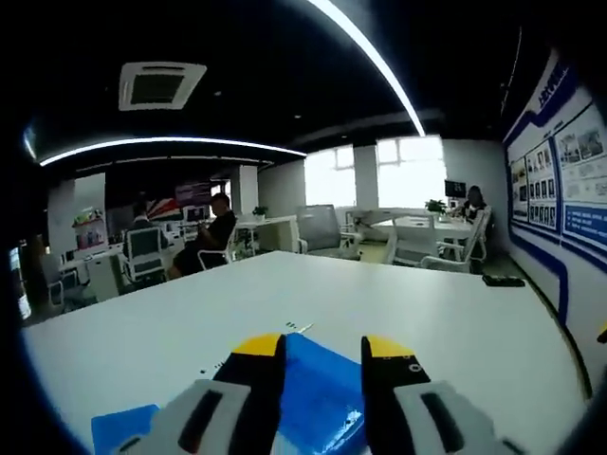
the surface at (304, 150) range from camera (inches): 195.0
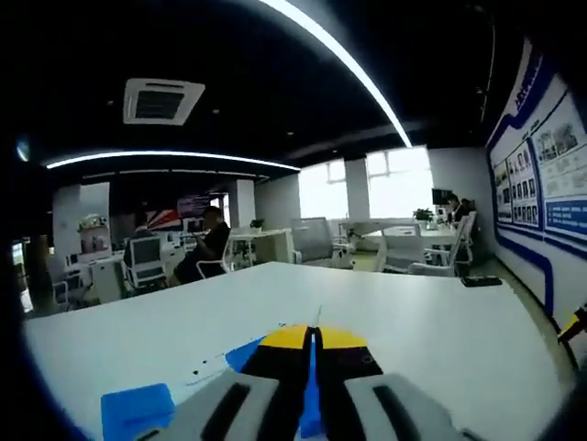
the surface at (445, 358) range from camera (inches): 8.6
